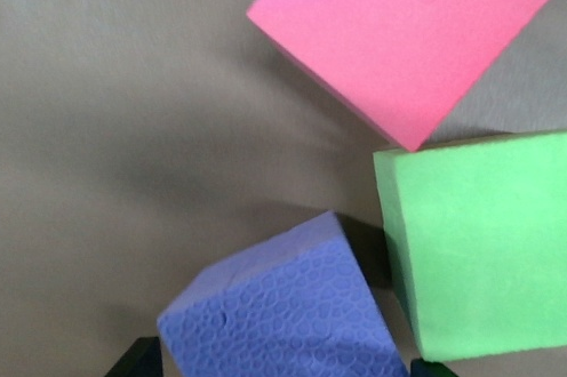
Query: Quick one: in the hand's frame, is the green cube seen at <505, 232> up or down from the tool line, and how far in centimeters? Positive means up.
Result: 5.3
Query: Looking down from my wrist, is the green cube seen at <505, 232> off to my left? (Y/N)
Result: N
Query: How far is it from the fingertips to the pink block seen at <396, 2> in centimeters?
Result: 12.1
